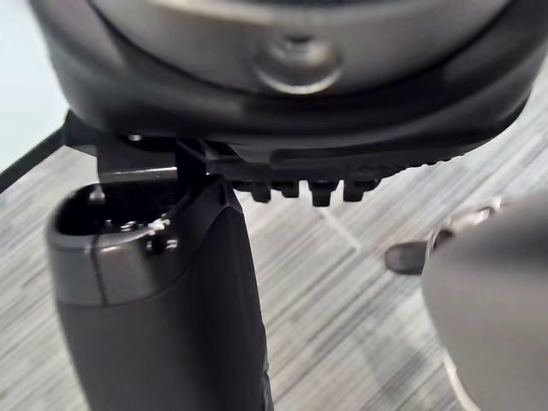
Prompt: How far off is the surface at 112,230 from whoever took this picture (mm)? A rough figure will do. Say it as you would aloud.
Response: fifty-seven millimetres

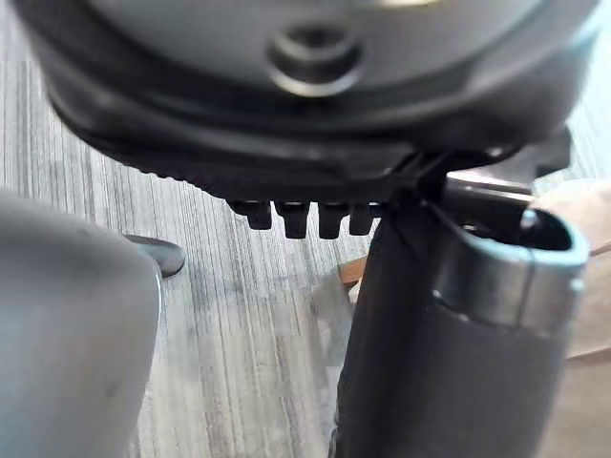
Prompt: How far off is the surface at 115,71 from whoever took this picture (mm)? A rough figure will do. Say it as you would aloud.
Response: forty millimetres

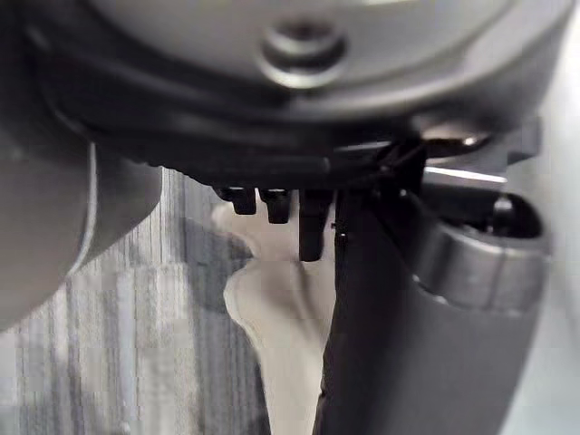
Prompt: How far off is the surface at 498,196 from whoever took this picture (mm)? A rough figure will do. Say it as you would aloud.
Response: fifty-two millimetres

